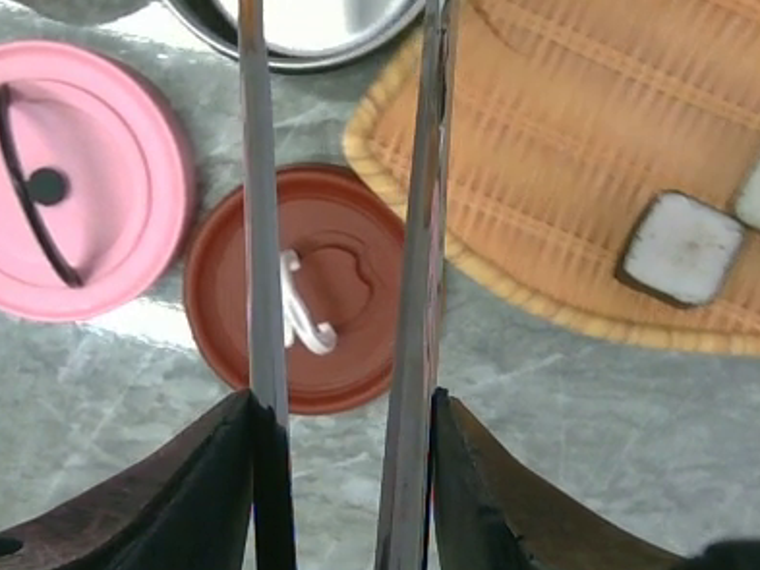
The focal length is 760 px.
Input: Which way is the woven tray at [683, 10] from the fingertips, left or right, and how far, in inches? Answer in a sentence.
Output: The lateral shift required before the jaws line up with the woven tray at [683, 10] is 5.3 inches right.
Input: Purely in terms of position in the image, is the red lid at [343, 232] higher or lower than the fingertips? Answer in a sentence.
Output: In the image, the red lid at [343, 232] appears higher than the fingertips.
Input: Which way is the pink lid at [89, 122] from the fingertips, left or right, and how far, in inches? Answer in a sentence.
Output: The lateral shift required before the jaws line up with the pink lid at [89, 122] is 4.5 inches left.
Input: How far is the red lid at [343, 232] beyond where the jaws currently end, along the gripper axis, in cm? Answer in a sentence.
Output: In the pointing direction, the distance still to close between the jaws and the red lid at [343, 232] is 16.3 centimetres.
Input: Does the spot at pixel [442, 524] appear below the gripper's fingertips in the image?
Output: Yes.
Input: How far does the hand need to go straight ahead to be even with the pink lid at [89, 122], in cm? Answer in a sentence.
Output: The along-axis distance from the fingertips to the pink lid at [89, 122] works out to 18.8 centimetres.
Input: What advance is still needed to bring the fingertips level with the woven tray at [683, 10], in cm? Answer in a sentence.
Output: The axial distance from the jaws to the woven tray at [683, 10] is 22.1 centimetres.
